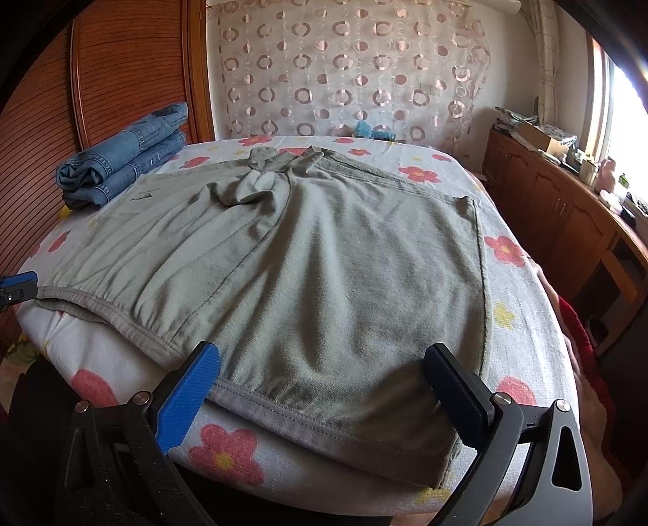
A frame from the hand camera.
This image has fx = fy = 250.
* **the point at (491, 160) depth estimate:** 59.7 in.
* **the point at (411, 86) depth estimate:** 58.4 in.
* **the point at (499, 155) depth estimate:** 54.3 in.
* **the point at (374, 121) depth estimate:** 70.1 in.
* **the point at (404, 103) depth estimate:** 63.3 in.
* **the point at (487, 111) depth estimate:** 54.7 in.
